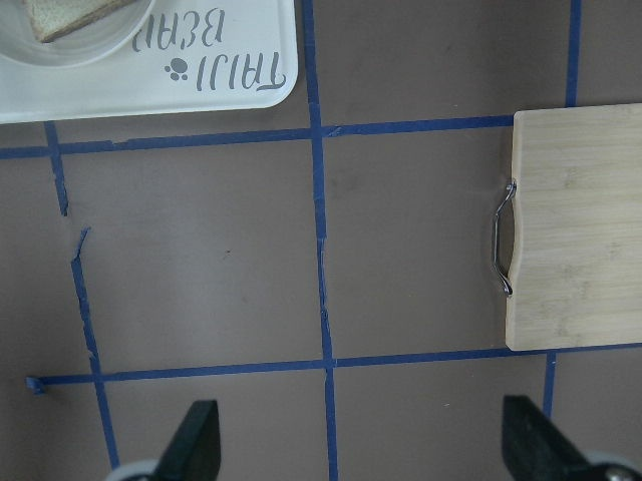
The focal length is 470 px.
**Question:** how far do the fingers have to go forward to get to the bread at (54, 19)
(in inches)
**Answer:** 9.9in.

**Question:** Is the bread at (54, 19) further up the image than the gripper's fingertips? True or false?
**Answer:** True.

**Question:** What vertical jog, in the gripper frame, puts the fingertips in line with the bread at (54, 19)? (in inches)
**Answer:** Up by 8.5in.

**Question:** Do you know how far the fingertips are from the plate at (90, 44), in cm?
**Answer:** 40.3cm.

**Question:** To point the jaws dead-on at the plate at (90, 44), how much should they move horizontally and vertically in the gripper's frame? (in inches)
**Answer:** Left by 8.6in, then up by 7.9in.

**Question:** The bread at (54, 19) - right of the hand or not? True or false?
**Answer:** False.

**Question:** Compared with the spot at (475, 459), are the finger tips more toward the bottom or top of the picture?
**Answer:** Top.

